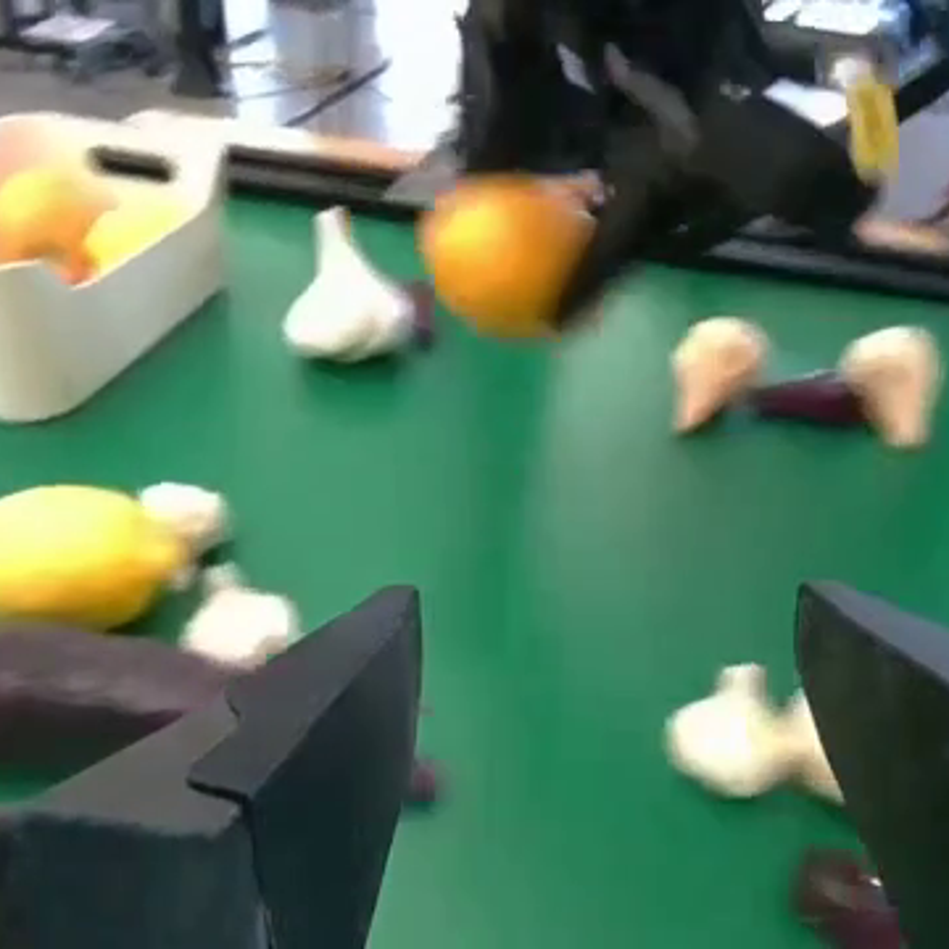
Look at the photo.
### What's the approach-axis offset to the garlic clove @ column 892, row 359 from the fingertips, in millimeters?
Roughly 356 mm.

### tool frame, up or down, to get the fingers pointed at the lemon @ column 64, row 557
Move the gripper down.

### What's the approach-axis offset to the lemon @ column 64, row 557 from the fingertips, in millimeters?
Roughly 167 mm.

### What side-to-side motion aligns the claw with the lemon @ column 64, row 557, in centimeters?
Estimate: 16.8 cm left.

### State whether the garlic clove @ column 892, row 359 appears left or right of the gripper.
Hmm, right.

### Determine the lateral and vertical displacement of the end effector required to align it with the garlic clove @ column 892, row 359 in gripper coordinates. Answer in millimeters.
Shift 184 mm right and 37 mm down.

